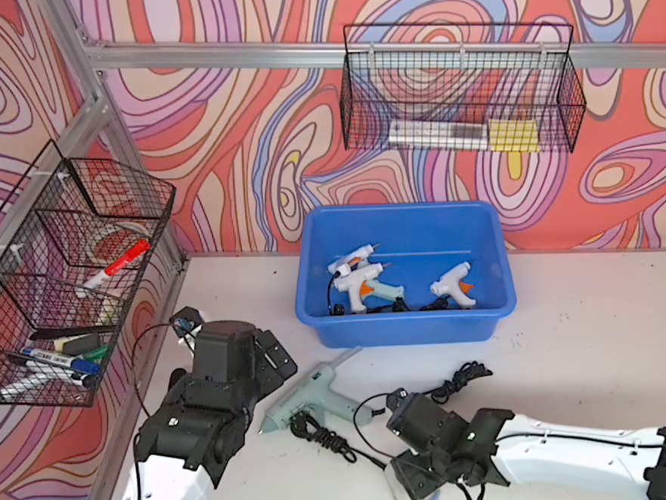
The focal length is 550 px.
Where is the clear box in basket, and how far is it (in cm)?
(402, 135), 83.8 cm
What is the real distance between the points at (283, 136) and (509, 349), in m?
0.593
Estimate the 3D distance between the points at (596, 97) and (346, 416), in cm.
71.9
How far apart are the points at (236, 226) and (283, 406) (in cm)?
46.5
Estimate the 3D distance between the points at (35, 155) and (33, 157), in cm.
0.4
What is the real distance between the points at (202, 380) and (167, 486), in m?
0.119
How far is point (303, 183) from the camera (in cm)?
113.4
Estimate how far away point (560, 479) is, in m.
0.560
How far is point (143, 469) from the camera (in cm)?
49.6
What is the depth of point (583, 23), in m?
0.905
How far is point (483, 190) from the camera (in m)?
1.153
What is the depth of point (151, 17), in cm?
87.9
